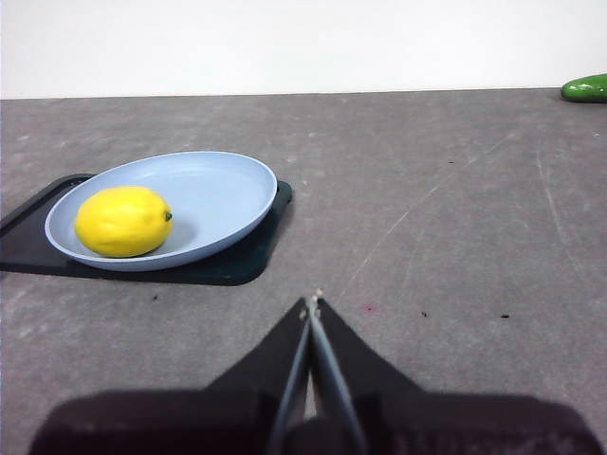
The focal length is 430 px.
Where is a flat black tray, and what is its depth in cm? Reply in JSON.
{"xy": [237, 261], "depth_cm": 34.6}
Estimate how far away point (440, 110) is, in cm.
64.2
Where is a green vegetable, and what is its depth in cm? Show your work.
Location: (584, 87)
Opposite edges: (583, 77), (583, 102)
Apparent size = 102 - 77 = 25 px
Real size ≈ 3.7 cm
Distance = focal length × real size / apparent size = 430 × 3.7 / 25 = 63.6 cm
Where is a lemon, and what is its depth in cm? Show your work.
Location: (124, 220)
Opposite edges: (122, 186), (122, 257)
Apparent size = 257 - 186 = 71 px
Real size ≈ 5.6 cm
Distance = focal length × real size / apparent size = 430 × 5.6 / 71 = 33.9 cm
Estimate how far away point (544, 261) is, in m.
0.34
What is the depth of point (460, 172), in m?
0.47
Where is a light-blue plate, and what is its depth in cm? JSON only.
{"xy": [218, 190], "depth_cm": 43.2}
